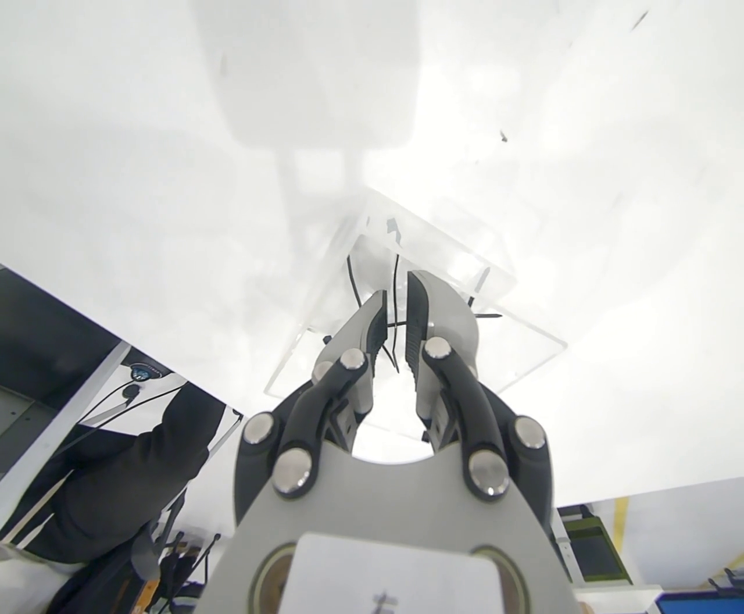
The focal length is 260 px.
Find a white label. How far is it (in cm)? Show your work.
Location: (334, 574)
Endpoints: (289, 573), (497, 573)
Size in the image = 497 - 289 = 208 px
True size: about 3.5 cm
Depth = focal length * true size / size in the image = 260 * 3.5 / 208 = 4.4 cm
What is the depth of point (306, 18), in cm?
8.1
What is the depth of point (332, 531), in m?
0.050
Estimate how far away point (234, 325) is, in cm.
15.2
